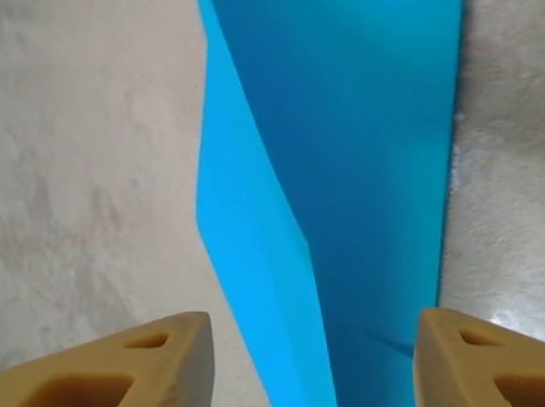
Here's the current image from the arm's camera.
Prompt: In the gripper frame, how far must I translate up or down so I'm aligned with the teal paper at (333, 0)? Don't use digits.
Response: up: four centimetres

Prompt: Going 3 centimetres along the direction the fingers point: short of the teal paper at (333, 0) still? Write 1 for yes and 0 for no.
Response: 1

